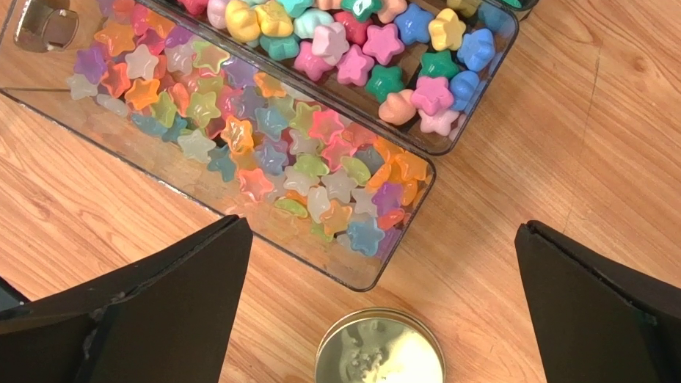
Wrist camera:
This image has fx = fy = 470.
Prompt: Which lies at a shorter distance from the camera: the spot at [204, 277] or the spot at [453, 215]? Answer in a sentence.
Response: The closer one is the spot at [204, 277].

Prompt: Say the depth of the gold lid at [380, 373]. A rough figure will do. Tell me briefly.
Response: Around 30 cm.

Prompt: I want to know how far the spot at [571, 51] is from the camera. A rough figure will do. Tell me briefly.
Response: Around 27 cm.

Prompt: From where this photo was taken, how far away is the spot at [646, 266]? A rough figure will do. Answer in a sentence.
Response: The camera is 28 cm from the spot at [646, 266].

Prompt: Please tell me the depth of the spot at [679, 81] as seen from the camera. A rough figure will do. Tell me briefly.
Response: Roughly 26 cm from the viewpoint.

